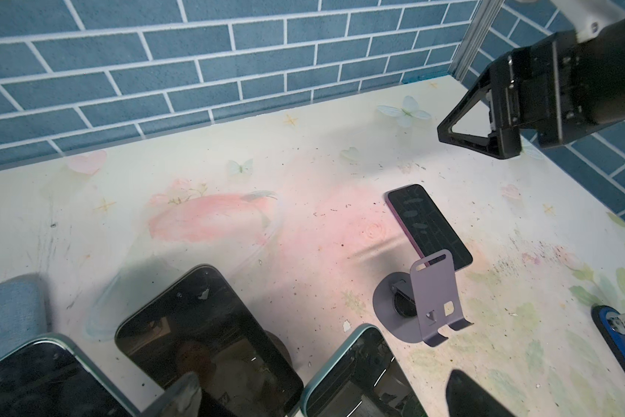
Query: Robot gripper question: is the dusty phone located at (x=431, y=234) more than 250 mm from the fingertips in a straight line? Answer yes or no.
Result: Yes
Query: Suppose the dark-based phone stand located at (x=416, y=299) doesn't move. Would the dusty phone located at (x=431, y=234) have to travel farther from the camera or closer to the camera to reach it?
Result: closer
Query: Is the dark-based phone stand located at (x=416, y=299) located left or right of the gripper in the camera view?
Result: right
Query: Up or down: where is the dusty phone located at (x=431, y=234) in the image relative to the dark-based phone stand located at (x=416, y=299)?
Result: up
